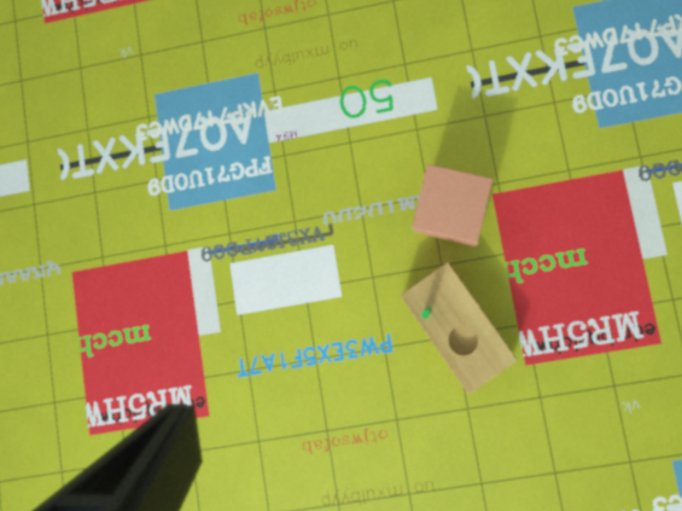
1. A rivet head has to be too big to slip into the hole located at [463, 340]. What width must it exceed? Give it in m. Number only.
0.016
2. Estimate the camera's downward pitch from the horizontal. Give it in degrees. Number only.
79
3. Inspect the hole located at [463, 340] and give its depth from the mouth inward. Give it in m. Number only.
0.007
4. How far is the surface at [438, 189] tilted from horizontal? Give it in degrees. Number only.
0
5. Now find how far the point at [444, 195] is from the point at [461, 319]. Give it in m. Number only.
0.067
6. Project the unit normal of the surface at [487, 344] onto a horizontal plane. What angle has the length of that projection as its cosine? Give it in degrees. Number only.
90
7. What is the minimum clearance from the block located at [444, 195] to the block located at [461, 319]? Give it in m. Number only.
0.012
